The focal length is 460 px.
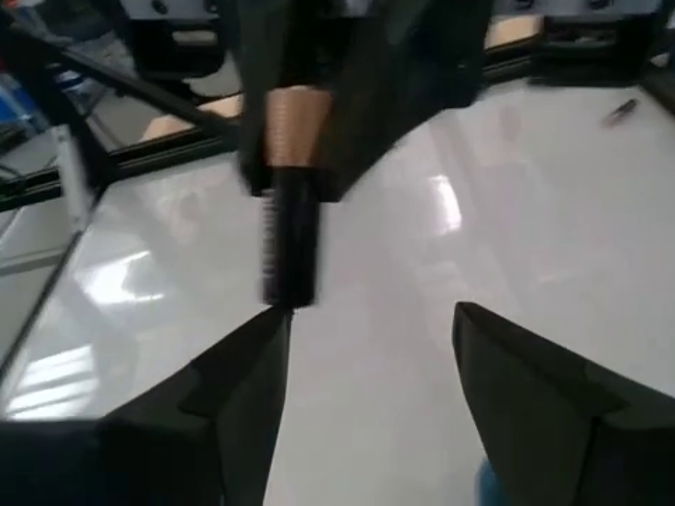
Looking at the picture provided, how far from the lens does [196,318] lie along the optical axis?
0.453 metres

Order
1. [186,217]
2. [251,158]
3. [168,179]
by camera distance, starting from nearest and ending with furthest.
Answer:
[251,158], [186,217], [168,179]

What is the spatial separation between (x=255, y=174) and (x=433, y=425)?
0.271 m

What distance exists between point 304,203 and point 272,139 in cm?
1.6

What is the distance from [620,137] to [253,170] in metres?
0.502

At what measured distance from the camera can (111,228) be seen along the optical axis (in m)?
0.613

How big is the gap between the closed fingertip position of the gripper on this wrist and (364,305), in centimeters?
30.1

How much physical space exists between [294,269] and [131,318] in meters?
0.435

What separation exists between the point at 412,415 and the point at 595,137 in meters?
0.365

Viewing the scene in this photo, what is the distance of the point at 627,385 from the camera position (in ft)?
0.216

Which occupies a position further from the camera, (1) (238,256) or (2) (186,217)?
(2) (186,217)

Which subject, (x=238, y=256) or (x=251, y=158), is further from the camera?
(x=238, y=256)

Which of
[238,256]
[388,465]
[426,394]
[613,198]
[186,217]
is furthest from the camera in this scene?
[186,217]

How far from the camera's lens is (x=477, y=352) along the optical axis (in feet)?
0.298

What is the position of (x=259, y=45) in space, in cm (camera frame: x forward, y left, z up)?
(11.0, 1.9, 5.1)

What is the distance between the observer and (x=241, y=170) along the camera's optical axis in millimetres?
104

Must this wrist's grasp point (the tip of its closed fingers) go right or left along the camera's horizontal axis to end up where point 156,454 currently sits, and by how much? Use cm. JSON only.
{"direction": "left", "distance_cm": 2.6}

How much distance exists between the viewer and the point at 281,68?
0.347ft

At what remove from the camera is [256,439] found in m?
0.078

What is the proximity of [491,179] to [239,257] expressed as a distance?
0.929ft

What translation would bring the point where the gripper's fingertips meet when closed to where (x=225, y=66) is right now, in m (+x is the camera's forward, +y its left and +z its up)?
(0.081, 0.055, 0.097)

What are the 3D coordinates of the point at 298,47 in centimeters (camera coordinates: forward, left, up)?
(11.5, 1.0, 5.2)

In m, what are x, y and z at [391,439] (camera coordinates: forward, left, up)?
(0.320, -0.038, -0.131)

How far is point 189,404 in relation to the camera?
6.1cm

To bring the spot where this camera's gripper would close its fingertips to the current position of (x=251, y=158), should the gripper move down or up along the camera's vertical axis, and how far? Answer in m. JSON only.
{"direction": "up", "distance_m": 0.040}

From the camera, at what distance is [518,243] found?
16.32 inches
